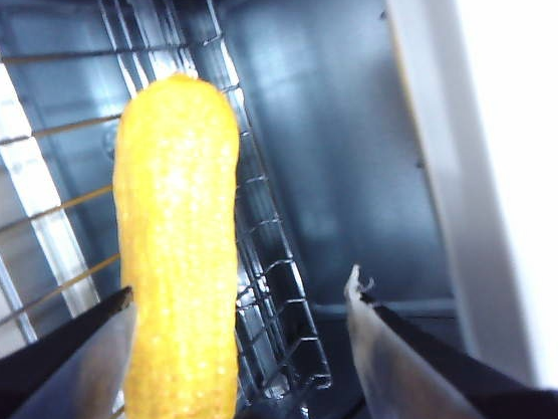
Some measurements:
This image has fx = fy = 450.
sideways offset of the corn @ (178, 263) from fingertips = left: 21 millimeters
